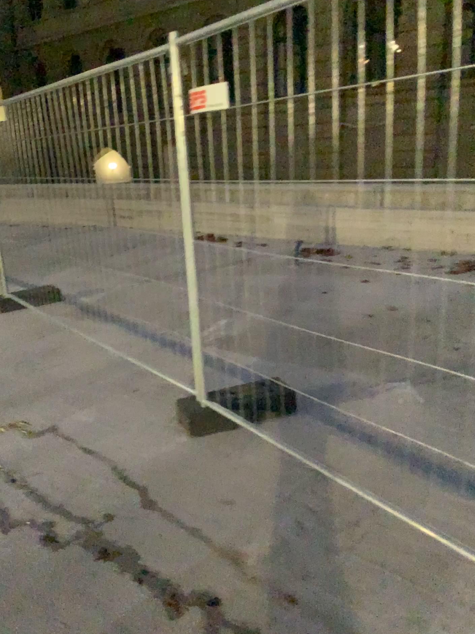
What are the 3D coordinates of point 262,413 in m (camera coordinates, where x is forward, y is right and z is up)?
(2.67, 0.13, -0.48)

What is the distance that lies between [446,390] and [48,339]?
318 cm

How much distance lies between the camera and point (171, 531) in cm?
216

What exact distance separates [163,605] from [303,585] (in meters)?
0.48

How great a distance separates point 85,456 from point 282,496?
1066 millimetres

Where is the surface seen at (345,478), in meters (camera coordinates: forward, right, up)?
(2.41, 0.49, -0.73)

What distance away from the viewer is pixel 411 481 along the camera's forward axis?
7.76ft

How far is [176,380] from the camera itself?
3.54 metres

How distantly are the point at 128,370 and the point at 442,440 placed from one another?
6.99 ft

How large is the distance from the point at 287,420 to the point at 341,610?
92 cm

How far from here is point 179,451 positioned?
2767mm

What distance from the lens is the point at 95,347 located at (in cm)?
428

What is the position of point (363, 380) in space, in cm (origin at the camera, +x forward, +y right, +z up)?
(345, 82, -41)

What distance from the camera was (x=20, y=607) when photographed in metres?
1.83

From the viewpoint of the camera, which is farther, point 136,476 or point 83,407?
point 83,407

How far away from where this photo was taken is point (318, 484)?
7.89 ft

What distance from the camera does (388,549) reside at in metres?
1.99

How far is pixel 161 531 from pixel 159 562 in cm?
17

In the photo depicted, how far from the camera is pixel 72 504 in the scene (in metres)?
2.37
